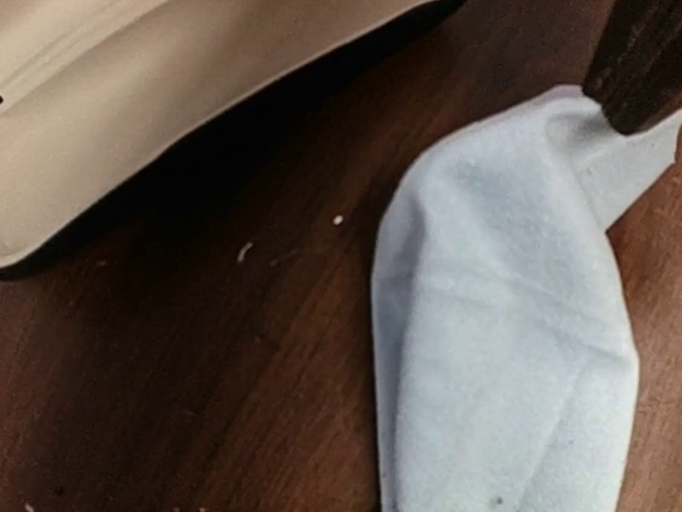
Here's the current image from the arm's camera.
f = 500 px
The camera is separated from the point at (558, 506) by nine centimetres.
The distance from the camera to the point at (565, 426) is nine centimetres.
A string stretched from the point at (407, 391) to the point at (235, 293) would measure five centimetres.
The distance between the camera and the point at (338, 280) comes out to eleven centimetres.
